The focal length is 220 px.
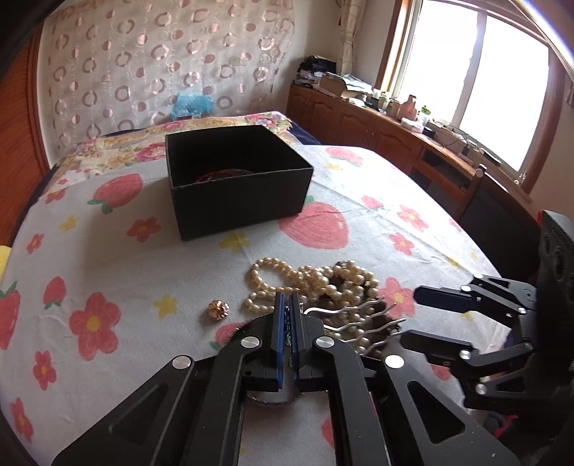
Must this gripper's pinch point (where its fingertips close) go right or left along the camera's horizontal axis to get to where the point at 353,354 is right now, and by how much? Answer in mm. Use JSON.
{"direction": "right", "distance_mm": 24}

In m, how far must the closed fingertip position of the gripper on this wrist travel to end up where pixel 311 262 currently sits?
0.068

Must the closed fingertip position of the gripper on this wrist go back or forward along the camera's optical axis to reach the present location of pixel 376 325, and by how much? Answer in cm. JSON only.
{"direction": "forward", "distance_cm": 2.1}

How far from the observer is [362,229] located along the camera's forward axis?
23.8 centimetres

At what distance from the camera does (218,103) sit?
65.44 inches

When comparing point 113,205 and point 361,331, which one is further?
point 113,205

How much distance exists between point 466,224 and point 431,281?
66.1cm

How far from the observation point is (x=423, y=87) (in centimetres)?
124.1

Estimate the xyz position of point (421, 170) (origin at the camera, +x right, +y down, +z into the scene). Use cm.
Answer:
(80.4, -43.6, 108.3)

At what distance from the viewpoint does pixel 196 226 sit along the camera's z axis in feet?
0.578

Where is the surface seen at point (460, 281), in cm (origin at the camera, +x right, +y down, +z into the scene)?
(21.7, 4.8, 21.0)

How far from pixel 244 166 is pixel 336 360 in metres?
0.263

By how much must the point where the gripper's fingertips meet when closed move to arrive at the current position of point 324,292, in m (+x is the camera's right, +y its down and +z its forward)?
(0.027, 0.000, 0.022)

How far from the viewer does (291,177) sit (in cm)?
18.9

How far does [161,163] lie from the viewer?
26.7cm

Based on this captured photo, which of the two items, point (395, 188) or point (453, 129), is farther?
point (453, 129)

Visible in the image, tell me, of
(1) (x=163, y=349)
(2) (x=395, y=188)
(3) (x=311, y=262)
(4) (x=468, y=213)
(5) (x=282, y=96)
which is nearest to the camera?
(1) (x=163, y=349)

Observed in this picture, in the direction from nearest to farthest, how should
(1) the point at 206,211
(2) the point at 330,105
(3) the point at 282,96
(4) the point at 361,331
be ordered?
(4) the point at 361,331 < (1) the point at 206,211 < (2) the point at 330,105 < (3) the point at 282,96

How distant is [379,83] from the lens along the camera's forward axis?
1436 millimetres

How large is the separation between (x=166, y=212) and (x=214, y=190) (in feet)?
0.266

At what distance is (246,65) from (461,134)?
1.867 meters

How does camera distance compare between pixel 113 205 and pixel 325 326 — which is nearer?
pixel 325 326

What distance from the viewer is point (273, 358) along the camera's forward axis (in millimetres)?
72

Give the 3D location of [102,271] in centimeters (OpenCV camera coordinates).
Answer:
(-16.0, 2.4, 14.1)

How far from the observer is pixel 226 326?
0.140 metres

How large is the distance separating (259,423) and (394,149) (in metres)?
1.488

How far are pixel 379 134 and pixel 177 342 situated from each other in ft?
5.068
